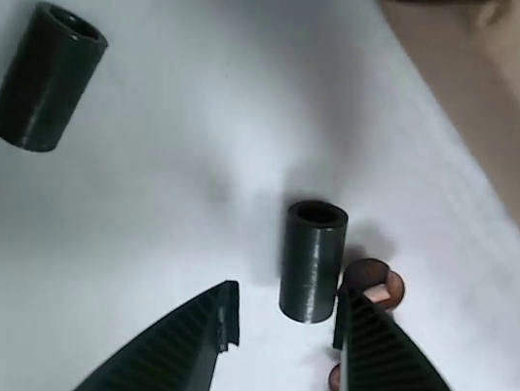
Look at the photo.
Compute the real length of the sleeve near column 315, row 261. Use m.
0.035 metres.
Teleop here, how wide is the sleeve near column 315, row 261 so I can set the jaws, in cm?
1.7 centimetres.
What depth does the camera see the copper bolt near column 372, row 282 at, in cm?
13.2 centimetres.
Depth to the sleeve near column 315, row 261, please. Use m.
0.118 metres.
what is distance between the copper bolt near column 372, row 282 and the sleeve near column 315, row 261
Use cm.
2.5 centimetres.
